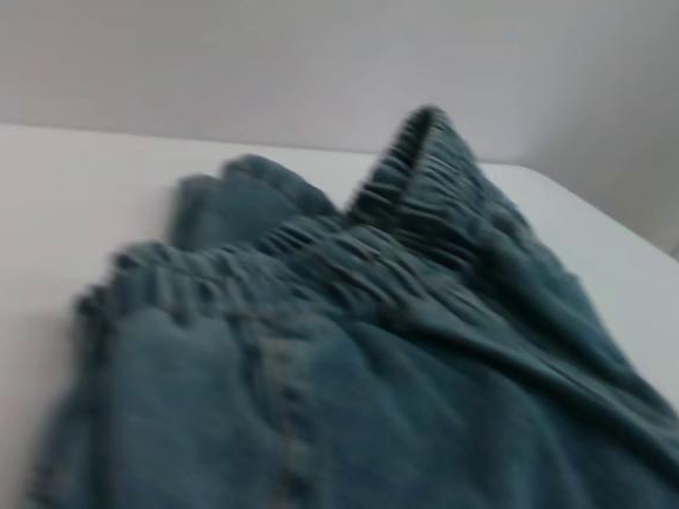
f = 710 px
distance camera the surface at (72, 19)
Use cm. Roughly is fine. Say it as you would aloud. Thirty-four centimetres
Which one is more in the foreground, the surface at (104, 217) or the surface at (547, 52)? The surface at (104, 217)
Need depth of the surface at (636, 309) from the camera. Use cm. Roughly is fine. Say it as you would aloud. Forty-seven centimetres
